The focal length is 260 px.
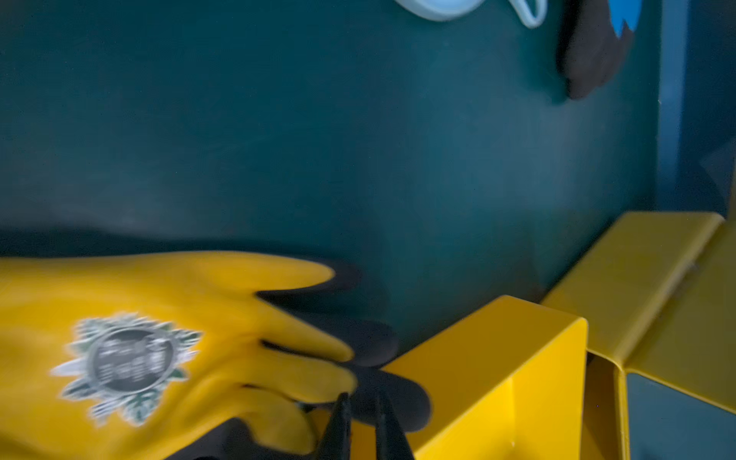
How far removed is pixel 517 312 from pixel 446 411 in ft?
0.357

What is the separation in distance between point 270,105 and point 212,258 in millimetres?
71

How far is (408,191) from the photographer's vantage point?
0.548 feet

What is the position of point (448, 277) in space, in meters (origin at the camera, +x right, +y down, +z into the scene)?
(0.065, 0.024, 0.195)

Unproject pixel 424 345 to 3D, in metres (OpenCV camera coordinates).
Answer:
(0.045, 0.069, 0.189)

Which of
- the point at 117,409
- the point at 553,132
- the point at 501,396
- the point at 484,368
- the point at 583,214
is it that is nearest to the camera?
the point at 117,409

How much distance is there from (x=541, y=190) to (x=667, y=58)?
0.268m

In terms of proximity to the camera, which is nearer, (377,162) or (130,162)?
(130,162)

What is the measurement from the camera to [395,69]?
5.90 inches

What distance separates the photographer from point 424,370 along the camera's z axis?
0.543ft

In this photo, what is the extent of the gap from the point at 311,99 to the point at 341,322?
10.7 cm

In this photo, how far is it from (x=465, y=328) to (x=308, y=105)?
17.9 cm

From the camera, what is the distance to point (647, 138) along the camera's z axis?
32.2 cm

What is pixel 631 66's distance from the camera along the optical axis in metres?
0.278

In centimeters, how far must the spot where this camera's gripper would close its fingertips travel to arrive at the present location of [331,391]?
1.7

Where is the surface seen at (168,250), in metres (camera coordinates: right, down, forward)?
(-0.085, 0.002, 0.112)

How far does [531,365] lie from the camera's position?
0.232 meters

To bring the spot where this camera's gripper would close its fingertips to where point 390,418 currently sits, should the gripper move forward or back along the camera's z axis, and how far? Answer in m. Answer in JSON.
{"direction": "back", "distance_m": 0.018}

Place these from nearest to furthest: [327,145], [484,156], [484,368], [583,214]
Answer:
[327,145] → [484,368] → [484,156] → [583,214]

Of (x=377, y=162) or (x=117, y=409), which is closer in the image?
(x=117, y=409)

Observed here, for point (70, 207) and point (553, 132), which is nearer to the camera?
point (70, 207)

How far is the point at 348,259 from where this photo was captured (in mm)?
153

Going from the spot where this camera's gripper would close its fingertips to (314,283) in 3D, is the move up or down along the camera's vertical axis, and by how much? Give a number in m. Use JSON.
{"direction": "up", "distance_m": 0.032}

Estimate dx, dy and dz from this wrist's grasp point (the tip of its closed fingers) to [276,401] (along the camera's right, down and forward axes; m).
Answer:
(-0.036, 0.011, 0.012)

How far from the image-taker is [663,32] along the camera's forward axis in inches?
11.76

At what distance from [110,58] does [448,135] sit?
0.567 feet

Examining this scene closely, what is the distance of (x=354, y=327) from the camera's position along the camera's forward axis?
0.438ft
